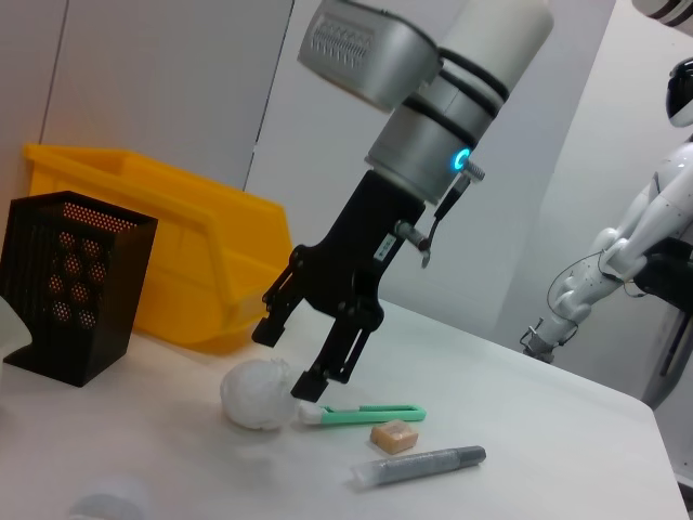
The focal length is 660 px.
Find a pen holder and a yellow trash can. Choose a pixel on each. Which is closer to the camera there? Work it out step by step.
Pen holder: at (70, 287), depth ≈ 42.5 cm
Yellow trash can: at (164, 260), depth ≈ 53.3 cm
Comparison: 42.5 < 53.3
Closer: pen holder
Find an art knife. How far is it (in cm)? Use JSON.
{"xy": [364, 413], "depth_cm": 50.8}
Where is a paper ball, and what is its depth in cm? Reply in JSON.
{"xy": [259, 392], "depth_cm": 43.4}
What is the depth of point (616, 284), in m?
1.938
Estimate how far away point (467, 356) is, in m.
0.759
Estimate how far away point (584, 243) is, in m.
2.551
